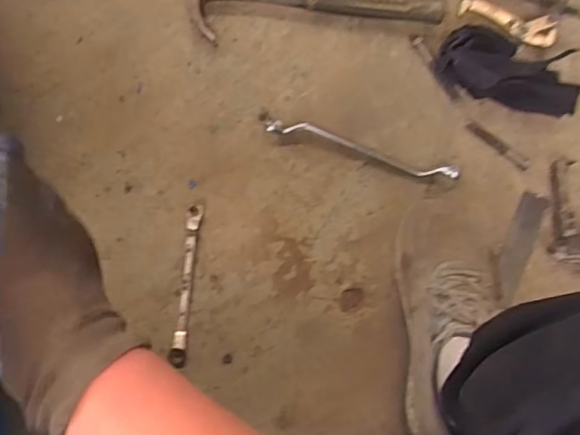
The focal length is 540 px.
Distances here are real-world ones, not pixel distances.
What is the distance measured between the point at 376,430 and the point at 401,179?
314 millimetres

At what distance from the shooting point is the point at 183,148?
677 mm

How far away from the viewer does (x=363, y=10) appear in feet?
2.182

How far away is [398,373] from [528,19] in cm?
47.3

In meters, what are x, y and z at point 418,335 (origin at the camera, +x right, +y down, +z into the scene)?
(0.144, 0.132, 0.605)

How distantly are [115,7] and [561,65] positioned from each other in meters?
0.572

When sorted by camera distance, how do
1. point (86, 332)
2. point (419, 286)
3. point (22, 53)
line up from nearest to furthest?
point (86, 332) < point (419, 286) < point (22, 53)

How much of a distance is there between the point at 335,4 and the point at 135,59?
0.848 feet

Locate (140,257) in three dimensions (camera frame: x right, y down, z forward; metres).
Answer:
(-0.183, 0.049, 0.670)

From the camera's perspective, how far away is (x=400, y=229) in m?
0.663

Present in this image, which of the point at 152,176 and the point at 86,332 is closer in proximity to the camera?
the point at 86,332

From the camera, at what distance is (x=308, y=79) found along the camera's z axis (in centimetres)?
68.0

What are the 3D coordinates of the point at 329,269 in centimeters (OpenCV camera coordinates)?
(5.0, 6.5, 67.7)

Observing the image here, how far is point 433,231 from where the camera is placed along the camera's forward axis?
0.625 meters

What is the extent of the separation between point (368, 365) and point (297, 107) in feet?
1.102

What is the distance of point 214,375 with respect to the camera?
671mm

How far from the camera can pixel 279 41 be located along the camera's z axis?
679mm

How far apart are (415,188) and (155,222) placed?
328 mm

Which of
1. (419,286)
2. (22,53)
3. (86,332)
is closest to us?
(86,332)

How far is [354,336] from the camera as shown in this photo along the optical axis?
678mm

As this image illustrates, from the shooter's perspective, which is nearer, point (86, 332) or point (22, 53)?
point (86, 332)

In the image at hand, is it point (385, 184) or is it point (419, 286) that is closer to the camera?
point (419, 286)

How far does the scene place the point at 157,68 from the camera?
677mm
